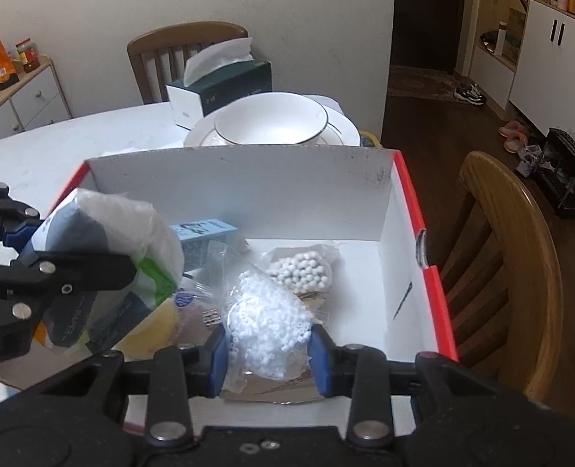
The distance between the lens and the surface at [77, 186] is 0.26 metres.
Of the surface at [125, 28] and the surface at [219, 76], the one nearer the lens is the surface at [219, 76].
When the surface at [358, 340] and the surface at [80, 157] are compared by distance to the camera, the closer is the surface at [358, 340].
